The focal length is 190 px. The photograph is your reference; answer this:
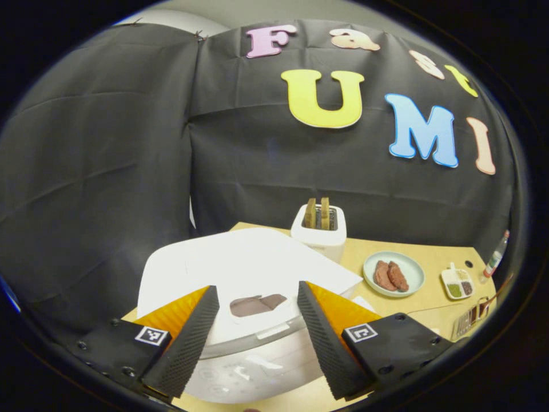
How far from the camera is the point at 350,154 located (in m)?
0.663

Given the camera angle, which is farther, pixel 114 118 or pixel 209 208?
pixel 209 208

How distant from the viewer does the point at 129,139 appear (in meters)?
0.592

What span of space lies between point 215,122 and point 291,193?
1.858 ft

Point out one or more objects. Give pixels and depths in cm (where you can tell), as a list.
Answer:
- white toaster (319, 234): 40.8 cm
- pale plate (394, 274): 43.1 cm
- small divided dish (457, 283)
- white rice cooker (242, 286)
- wooden table (430, 254)

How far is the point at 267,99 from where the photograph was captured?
699mm

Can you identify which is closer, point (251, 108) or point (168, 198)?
point (251, 108)

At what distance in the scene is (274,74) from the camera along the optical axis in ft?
2.123

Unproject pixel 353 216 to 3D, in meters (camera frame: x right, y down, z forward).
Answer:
(0.341, 0.047, 0.731)

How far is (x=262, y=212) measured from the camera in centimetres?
87.4

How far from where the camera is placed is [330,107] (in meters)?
0.632

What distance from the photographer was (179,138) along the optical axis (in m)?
0.867

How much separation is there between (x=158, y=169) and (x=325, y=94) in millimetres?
894

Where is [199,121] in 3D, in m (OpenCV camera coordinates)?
(-0.403, -0.544, 0.852)

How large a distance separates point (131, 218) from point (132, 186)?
176mm

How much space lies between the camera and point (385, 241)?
0.705 meters

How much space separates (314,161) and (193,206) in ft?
2.494

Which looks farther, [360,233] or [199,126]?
[199,126]
